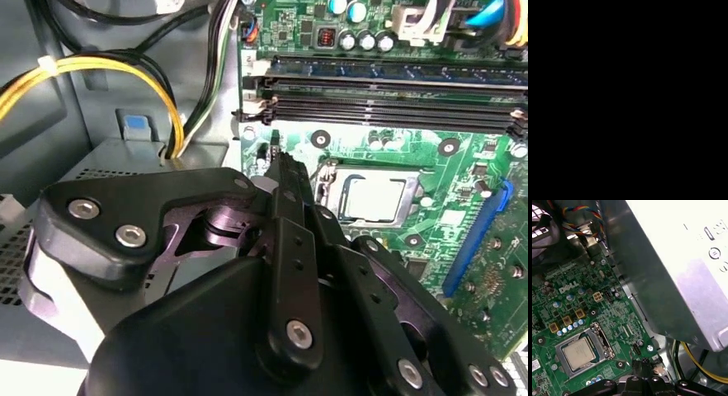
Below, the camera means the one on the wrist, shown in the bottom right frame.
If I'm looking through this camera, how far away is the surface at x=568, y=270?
Looks like 22.0 centimeters.
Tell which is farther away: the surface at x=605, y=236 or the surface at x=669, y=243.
The surface at x=605, y=236.
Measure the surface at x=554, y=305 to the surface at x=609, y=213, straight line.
Roughly 13.3 centimeters.
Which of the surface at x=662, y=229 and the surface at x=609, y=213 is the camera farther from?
It's the surface at x=609, y=213.
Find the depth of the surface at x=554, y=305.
Looks like 20.3 centimeters.
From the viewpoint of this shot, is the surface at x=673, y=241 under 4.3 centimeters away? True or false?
False
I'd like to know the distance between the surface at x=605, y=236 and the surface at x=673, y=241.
Around 12.9 centimeters, point to point.
